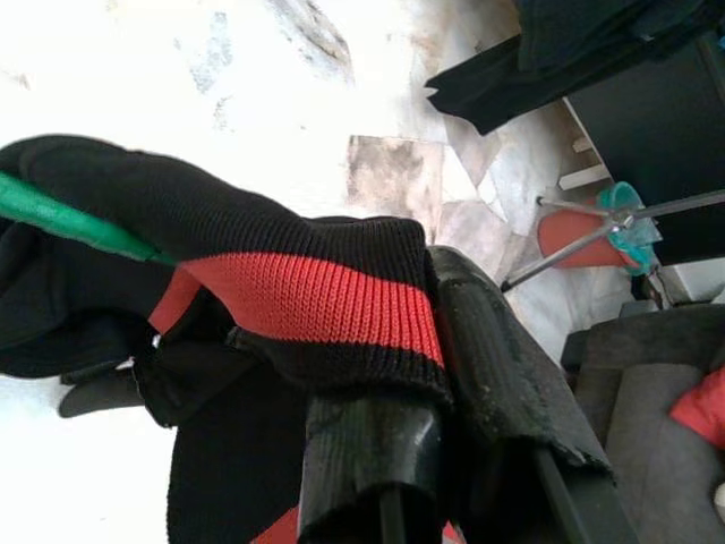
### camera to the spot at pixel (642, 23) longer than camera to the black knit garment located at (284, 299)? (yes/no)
yes

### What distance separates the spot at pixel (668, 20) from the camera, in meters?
0.795m

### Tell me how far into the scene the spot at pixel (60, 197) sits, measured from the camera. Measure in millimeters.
83mm

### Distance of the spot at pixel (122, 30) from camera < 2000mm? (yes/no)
yes

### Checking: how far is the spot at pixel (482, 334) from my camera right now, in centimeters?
5.9cm

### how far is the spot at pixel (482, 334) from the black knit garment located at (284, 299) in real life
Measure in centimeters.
2.6cm

